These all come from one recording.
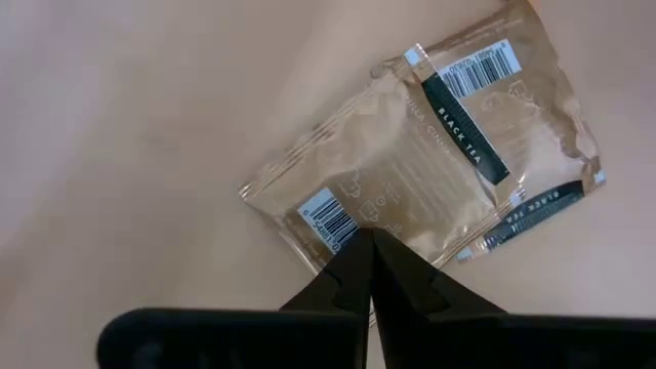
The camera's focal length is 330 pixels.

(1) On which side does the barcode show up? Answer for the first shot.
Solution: Right
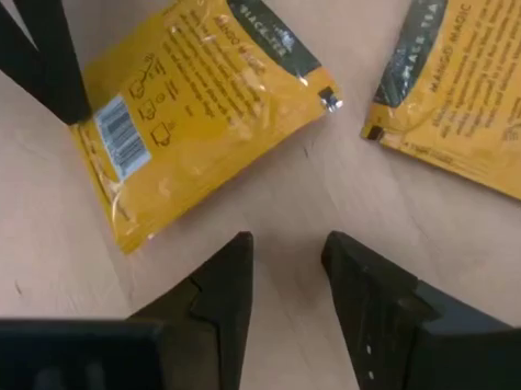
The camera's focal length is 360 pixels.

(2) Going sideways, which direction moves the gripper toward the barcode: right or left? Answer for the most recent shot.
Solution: Left
